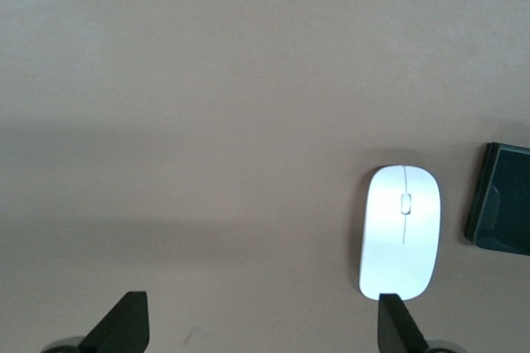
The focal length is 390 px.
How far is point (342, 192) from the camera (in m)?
0.310
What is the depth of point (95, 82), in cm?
28.5
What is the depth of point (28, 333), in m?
0.321
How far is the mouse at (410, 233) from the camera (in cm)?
30.2
